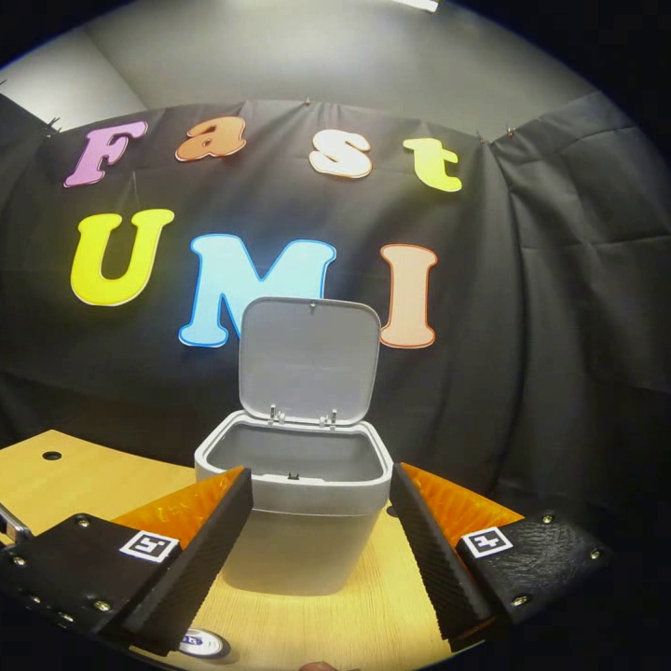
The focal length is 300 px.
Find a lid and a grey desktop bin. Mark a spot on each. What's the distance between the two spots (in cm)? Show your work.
Lid: at (311, 336), depth ~ 38.9 cm
Grey desktop bin: at (298, 436), depth ~ 40.2 cm
Offset across the image ~ 16.1 cm
Depth offset = 40.2 - 38.9 = 1.3 cm
Total distance = sqrt(offset across the image**2 + depth offset**2) = sqrt(16.1**2 + 1.3**2) = 16.2 cm
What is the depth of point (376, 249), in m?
0.69
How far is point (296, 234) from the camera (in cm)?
65.2
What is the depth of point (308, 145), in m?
0.67
